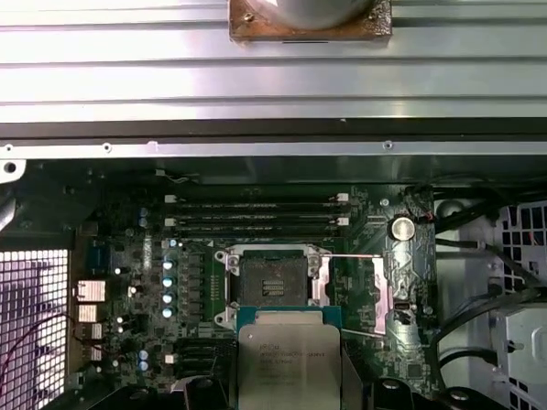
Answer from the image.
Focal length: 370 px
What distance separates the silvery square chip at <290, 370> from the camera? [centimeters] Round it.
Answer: 15 cm
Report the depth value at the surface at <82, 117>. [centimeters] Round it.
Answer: 35 cm
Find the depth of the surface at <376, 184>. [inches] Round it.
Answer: 13 in
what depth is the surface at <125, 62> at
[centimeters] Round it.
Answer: 36 cm
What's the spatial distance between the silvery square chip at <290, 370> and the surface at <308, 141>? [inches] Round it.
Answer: 4 in
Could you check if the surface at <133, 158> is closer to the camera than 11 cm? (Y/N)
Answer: N
